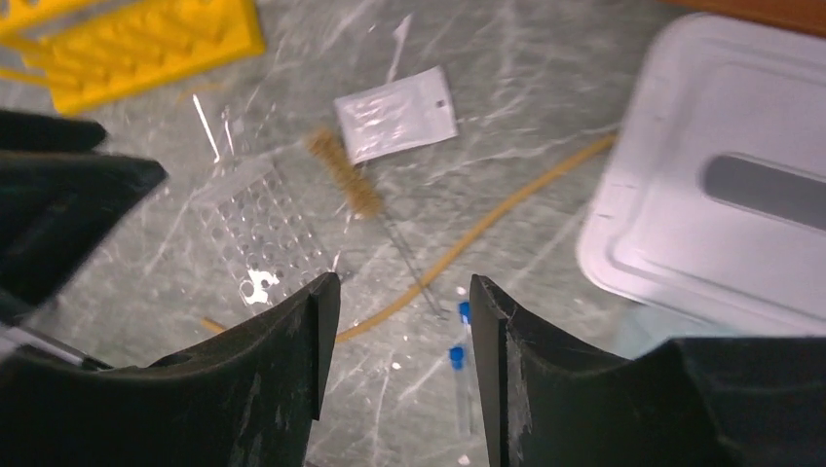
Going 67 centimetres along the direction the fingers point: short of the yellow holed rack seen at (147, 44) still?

No

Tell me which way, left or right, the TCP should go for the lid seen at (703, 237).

right

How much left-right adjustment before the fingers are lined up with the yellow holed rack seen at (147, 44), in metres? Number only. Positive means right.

-0.250

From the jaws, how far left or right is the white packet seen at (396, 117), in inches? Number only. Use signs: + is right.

-0.6

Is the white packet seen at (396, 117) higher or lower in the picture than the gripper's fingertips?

Higher

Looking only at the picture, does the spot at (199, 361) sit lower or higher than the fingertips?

Lower

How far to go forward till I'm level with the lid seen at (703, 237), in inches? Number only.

4.6

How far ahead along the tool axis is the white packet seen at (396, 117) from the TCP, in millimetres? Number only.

225

